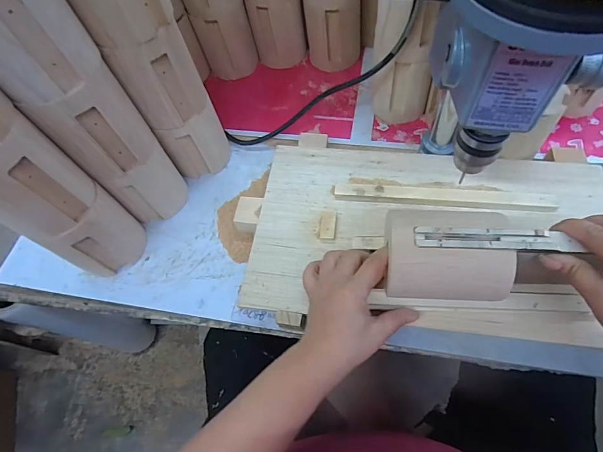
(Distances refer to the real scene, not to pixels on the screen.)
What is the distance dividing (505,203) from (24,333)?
1.098 metres

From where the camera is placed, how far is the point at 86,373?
1087mm

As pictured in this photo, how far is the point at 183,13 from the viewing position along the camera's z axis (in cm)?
51.0

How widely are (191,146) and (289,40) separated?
23.8cm

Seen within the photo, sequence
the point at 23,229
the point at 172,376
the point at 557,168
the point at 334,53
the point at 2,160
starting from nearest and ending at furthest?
the point at 2,160 < the point at 23,229 < the point at 557,168 < the point at 334,53 < the point at 172,376

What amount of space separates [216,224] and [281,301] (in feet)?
0.481

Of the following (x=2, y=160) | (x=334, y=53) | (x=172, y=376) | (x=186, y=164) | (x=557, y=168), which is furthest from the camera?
(x=172, y=376)

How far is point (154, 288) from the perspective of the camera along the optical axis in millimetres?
429

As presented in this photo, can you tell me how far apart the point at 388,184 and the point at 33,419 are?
1.207 meters

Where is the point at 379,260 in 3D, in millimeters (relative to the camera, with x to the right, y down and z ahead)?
(68, 30, 310)

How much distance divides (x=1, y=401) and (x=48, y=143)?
1.340 meters

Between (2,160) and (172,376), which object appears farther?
(172,376)

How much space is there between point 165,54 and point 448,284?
332mm

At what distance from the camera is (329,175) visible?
0.438 meters

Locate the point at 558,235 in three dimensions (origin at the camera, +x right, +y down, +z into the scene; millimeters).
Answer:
(208, 8, 277)

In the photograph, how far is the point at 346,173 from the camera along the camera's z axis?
0.436m

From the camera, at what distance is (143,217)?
1.517ft

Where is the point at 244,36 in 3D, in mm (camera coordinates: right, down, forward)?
(-83, -285, 549)

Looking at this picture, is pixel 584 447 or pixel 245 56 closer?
pixel 584 447

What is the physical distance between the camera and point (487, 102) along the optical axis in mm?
202

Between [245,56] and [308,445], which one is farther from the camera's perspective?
[245,56]

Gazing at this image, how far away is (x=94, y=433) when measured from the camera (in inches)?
39.37

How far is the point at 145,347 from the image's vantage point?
3.582 feet
